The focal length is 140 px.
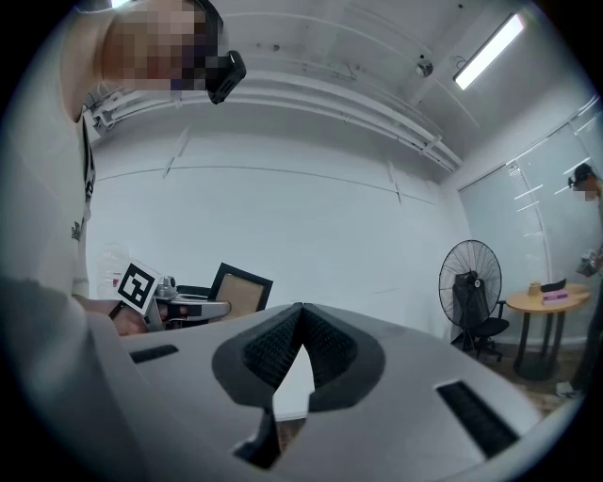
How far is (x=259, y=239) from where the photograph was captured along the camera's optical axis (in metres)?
1.036

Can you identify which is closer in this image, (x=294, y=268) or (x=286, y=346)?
(x=286, y=346)

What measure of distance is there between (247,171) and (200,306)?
4.123 ft

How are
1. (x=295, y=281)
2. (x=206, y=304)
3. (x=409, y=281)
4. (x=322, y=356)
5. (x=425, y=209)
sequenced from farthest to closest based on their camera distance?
(x=425, y=209) > (x=409, y=281) > (x=295, y=281) > (x=206, y=304) > (x=322, y=356)

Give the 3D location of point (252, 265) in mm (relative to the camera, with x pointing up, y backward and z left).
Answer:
(-199, -973, 363)

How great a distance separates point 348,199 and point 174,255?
156.6 cm

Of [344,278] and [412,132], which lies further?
[412,132]

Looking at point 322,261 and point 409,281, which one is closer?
point 322,261

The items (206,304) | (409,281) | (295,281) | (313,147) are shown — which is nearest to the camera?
(206,304)

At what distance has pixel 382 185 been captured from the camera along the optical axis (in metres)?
1.510

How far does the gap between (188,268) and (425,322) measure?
2362 millimetres

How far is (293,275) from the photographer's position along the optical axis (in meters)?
1.023

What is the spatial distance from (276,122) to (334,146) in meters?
0.768

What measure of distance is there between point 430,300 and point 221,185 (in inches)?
98.23

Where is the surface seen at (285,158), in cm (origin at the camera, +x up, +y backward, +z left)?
(78.9, -129.7, 16.8)

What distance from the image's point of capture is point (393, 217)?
141.5cm

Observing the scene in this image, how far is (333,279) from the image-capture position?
1080mm

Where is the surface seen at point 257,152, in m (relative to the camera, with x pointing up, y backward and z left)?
(0.854, -1.250, 0.448)

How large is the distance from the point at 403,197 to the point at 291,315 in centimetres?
204.8

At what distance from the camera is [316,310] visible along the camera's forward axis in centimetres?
9.5

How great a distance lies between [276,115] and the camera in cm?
148.2

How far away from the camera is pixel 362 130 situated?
180.7 centimetres

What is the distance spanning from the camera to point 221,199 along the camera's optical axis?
1.050 metres
